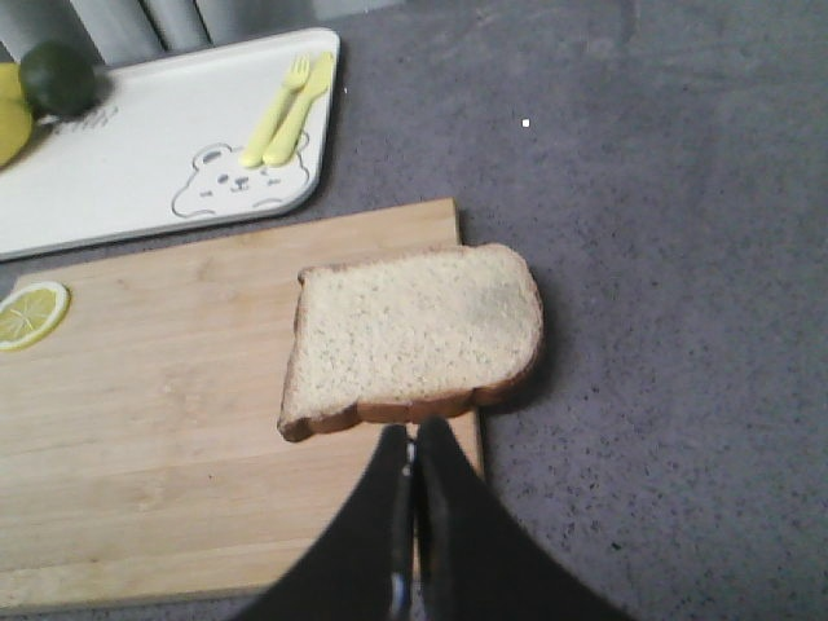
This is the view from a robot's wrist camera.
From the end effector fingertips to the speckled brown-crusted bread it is nine inches.
